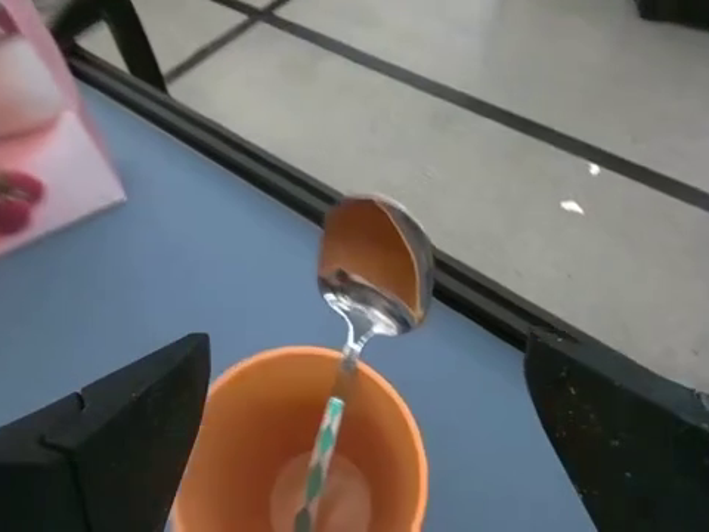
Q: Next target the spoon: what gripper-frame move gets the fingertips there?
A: right by 0.5 centimetres / up by 1.0 centimetres / forward by 2.9 centimetres
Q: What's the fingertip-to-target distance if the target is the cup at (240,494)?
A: around 10.5 centimetres
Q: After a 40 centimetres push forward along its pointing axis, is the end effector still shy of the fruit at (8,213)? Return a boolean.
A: false
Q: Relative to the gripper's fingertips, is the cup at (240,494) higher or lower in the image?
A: lower
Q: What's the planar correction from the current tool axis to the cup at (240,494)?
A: left by 4.1 centimetres / down by 8.7 centimetres
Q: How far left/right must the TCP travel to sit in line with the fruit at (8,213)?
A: left by 20.6 centimetres
